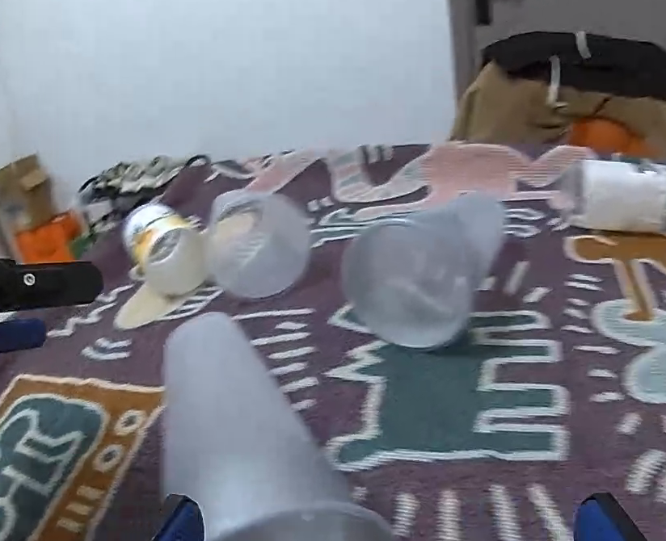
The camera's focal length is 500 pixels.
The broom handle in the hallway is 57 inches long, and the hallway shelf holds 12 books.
> Give the depth of the toppled yellow-labelled can seen at (160, 248) relative to the camera.
412mm
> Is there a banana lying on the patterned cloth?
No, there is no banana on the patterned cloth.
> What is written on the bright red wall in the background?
The wall is white, not red.
> Out of the white-labelled jar seen at (617, 195) and the surface at (356, 293), which one is the farther away?
The white-labelled jar seen at (617, 195)
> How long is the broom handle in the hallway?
57 inches
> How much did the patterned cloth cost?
The photo doesn't show what the cloth cost, so I can't tell.
